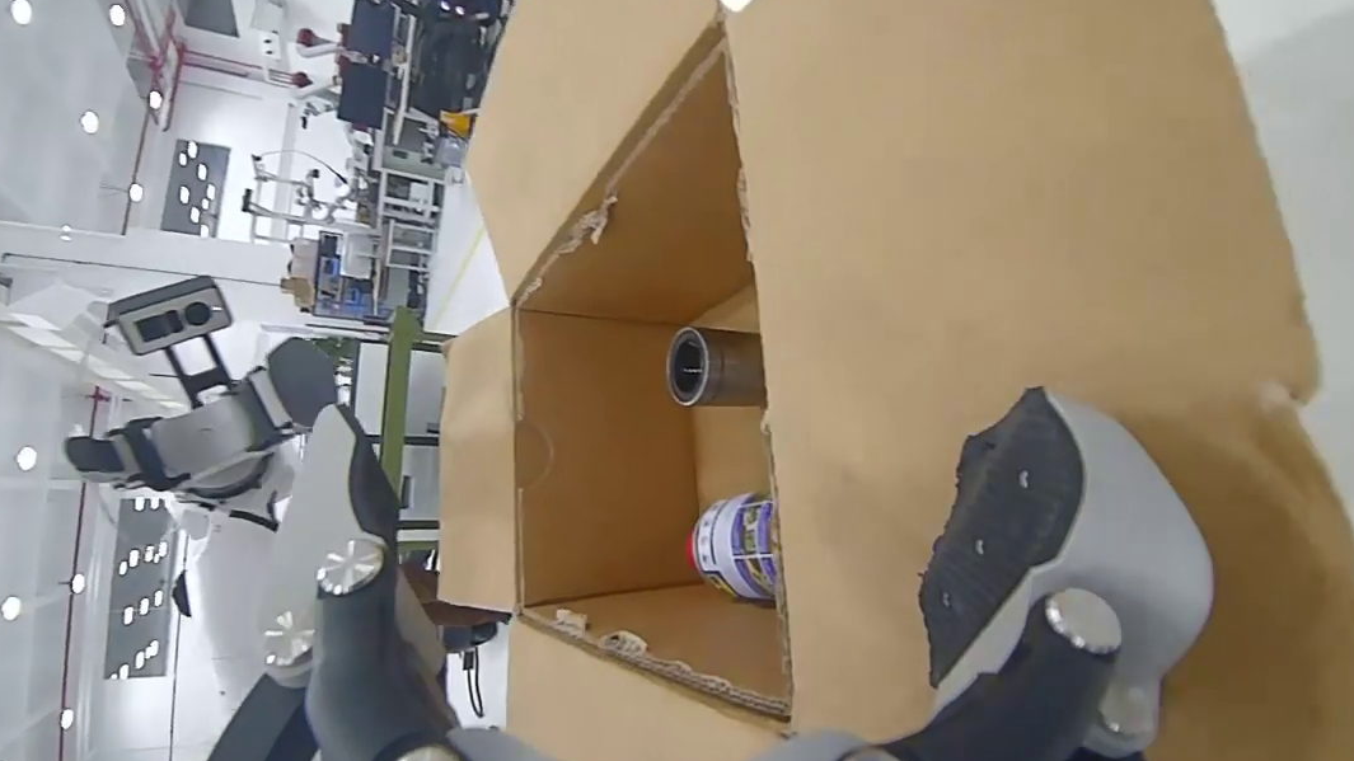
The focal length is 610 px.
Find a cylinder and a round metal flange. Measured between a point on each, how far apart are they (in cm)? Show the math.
Cylinder: at (730, 548), depth ≈ 36.4 cm
Round metal flange: at (1074, 612), depth ≈ 6.9 cm
Gap in the image plane ≈ 7.9 cm
Depth gap = 36.4 - 6.9 = 29.5 cm
Straight-line distance = √(gap in the image plane² + depth gap²) = √(7.9² + 29.5²) = 30.5 cm
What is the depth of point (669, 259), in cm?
39.7
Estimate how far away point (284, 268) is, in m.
5.330
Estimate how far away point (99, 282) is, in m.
4.761
